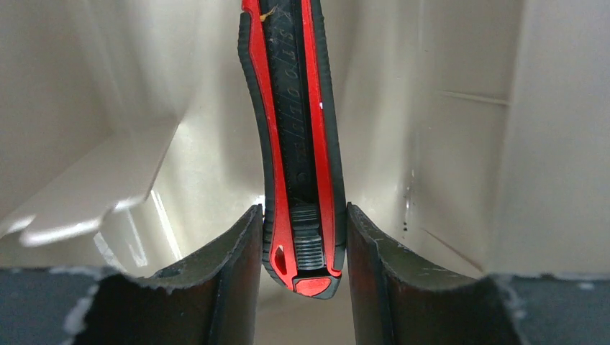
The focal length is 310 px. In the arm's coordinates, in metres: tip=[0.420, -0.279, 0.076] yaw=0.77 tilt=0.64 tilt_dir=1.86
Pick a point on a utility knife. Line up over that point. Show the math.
Utility knife: at (299, 143)
Going straight down, the gripper lands at: (305, 212)
Offset right in the image ≈ -0.007 m
Offset up in the image ≈ 0.036 m
Image right, in the arm's axes = (cos(yaw), sin(yaw)) = (cos(0.77), sin(0.77)) = (0.718, 0.696)
Image up, in the arm's axes = (-sin(yaw), cos(yaw)) = (-0.696, 0.718)
Move = offset right × image right + offset up × image up = -0.007 × (0.718, 0.696) + 0.036 × (-0.696, 0.718) = (-0.030, 0.021) m
Target = tip + move = (0.420, -0.279) + (-0.030, 0.021) = (0.390, -0.258) m
Distance to move = √((-0.030)² + 0.021²) = 0.037 m
Lined up already (within 0.02 m)? 0.037 ≥ 0.02, so no
